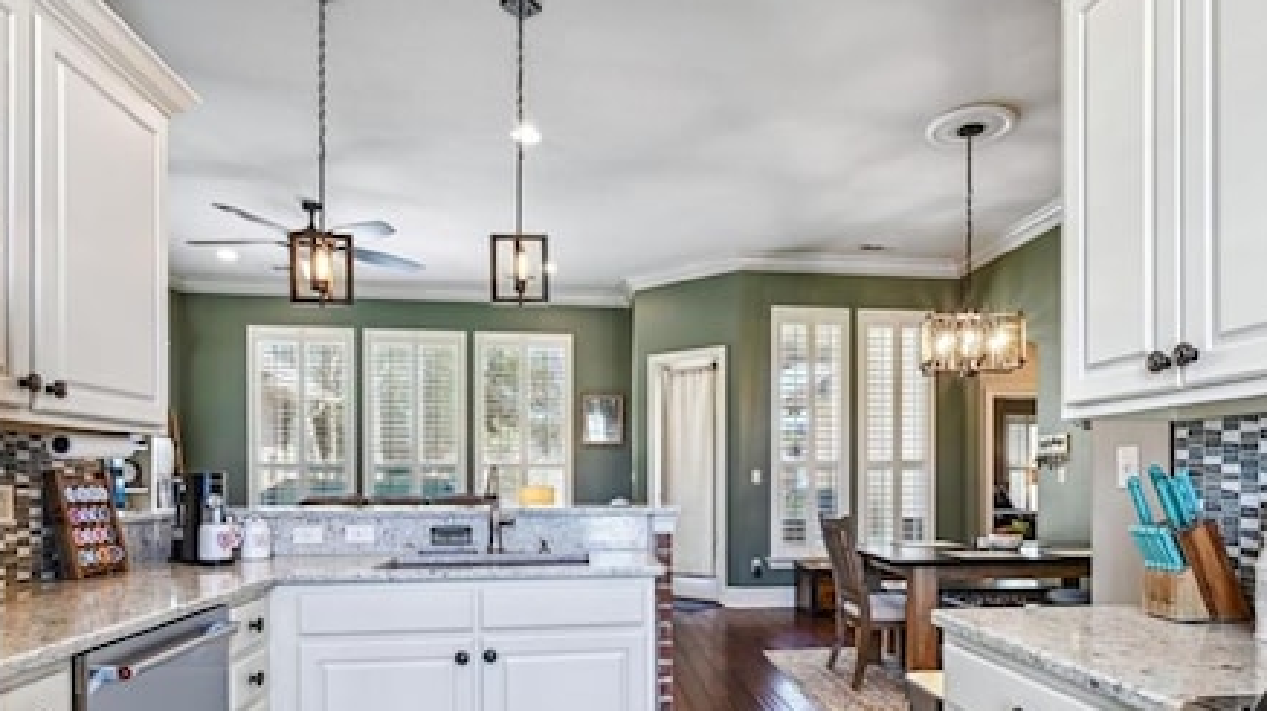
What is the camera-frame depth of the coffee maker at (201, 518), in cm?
300.8
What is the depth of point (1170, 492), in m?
1.776
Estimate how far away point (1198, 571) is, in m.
1.767
